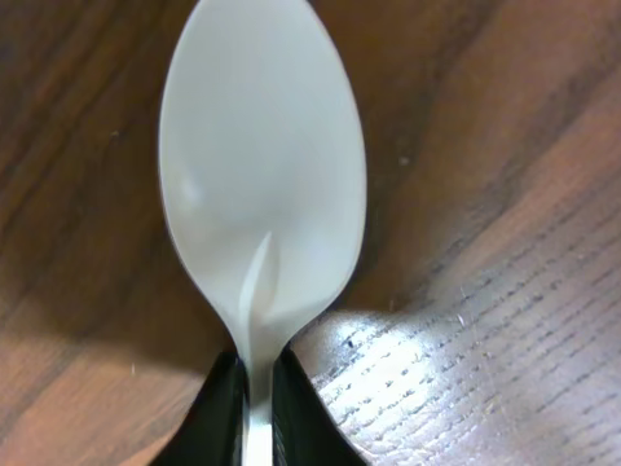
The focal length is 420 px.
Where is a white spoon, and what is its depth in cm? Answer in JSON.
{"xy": [263, 157], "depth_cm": 8.1}
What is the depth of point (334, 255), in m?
0.087
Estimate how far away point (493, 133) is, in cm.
7.8
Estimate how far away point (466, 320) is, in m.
0.090
